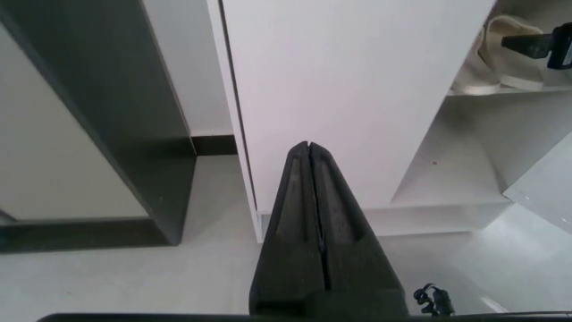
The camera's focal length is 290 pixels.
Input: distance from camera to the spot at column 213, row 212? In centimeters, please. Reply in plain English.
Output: The distance from the camera to the spot at column 213, row 212 is 67.3cm.
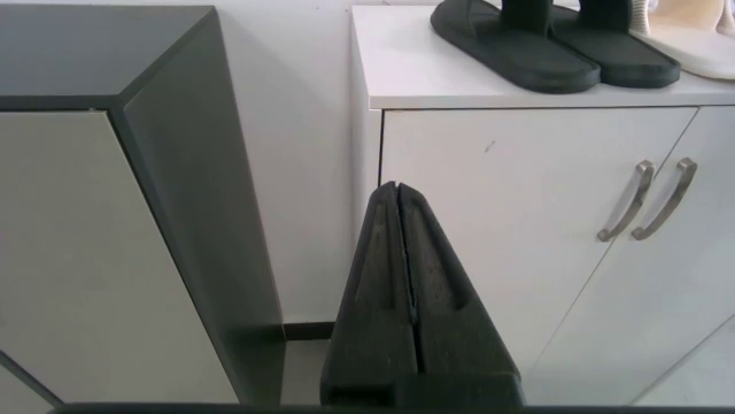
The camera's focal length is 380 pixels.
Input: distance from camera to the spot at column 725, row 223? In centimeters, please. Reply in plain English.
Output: The distance from the camera to the spot at column 725, row 223 is 41.1cm.
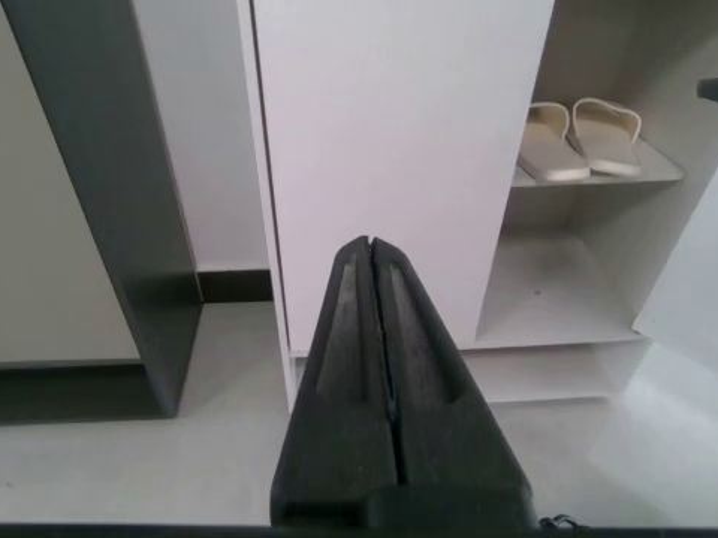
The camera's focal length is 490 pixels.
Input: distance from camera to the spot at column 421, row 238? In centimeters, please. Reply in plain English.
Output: The distance from the camera to the spot at column 421, row 238 is 53.3cm.
